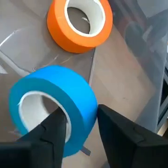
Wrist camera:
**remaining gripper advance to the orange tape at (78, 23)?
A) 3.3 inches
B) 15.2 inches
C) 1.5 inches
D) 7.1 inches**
A

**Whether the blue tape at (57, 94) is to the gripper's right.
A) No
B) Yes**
A

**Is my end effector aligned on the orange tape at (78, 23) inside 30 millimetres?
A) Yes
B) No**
B

